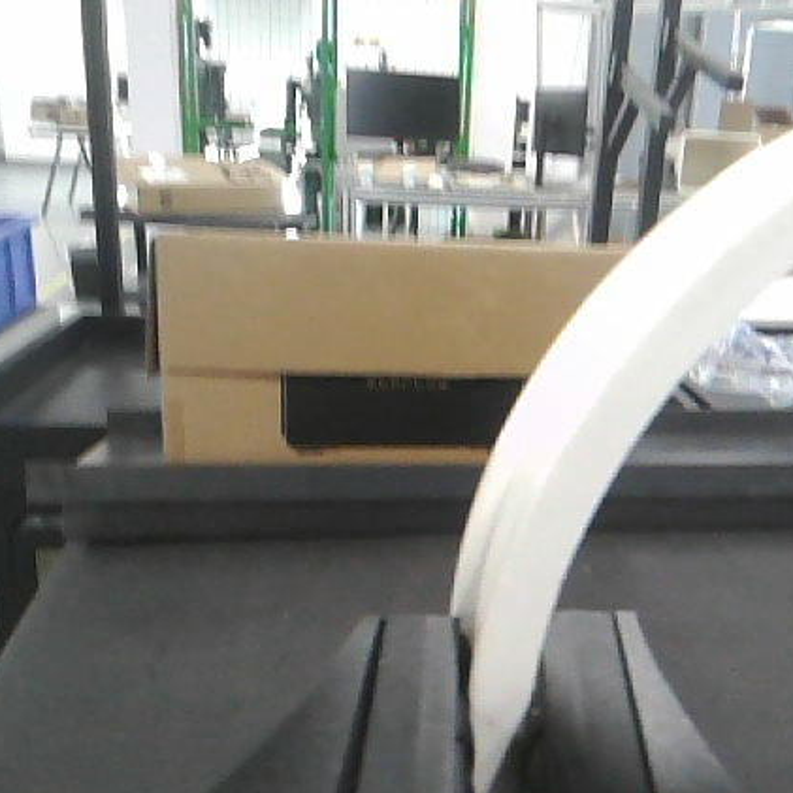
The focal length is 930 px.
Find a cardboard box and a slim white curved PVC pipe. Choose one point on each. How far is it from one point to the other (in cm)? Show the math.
Cardboard box: at (385, 330), depth ≈ 89.0 cm
Slim white curved PVC pipe: at (682, 283), depth ≈ 8.9 cm
Offset in the image plane ≈ 12.8 cm
Depth offset = 89.0 - 8.9 = 80.1 cm
Distance = √(offset in the image plane² + depth offset²) = √(12.8² + 80.1²) = 81.1 cm
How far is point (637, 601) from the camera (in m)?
0.84
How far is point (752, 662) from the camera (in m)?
0.77
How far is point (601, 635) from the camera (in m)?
0.10
